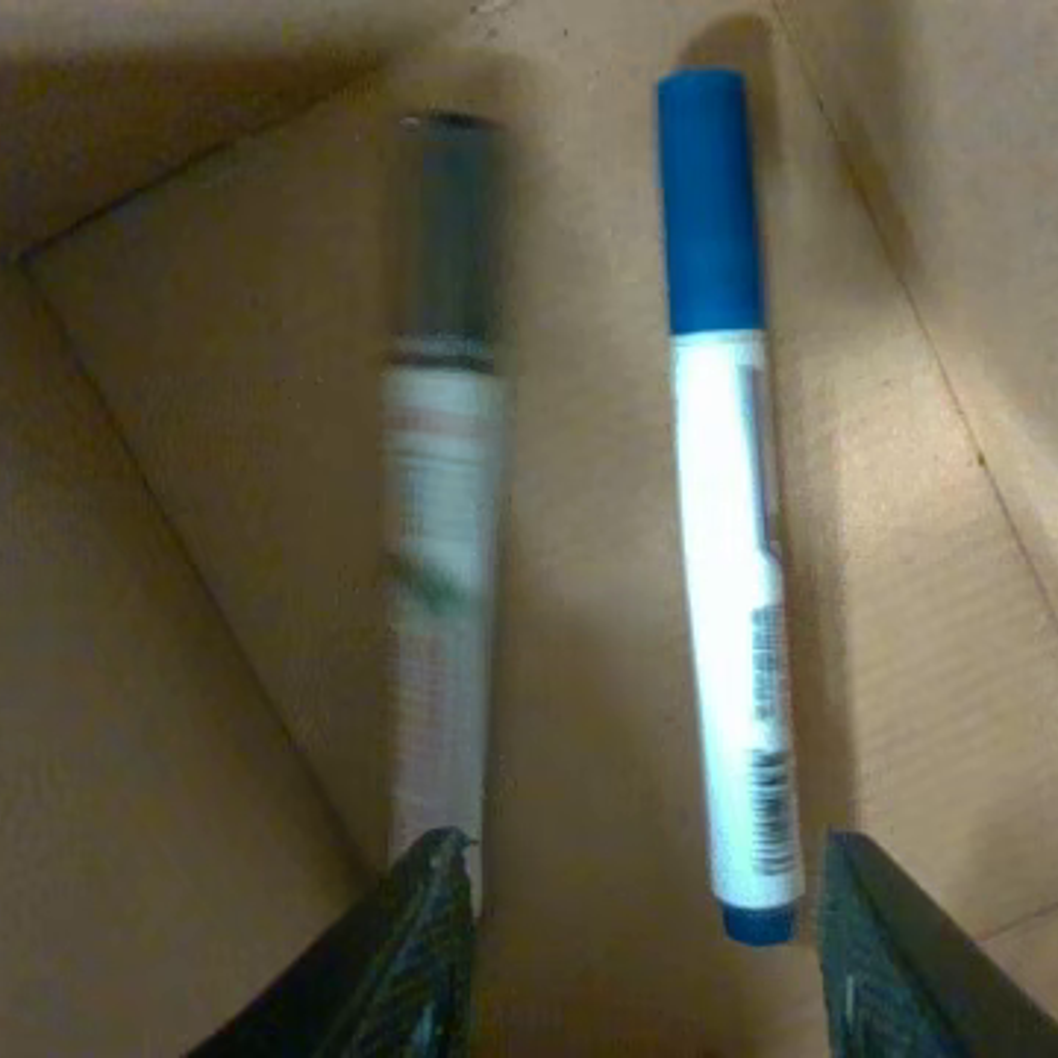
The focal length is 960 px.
The blue marker has a width of 14 mm.
The span of the blue marker along its longest direction is 136 mm.
The depth at the blue marker is 143 mm.
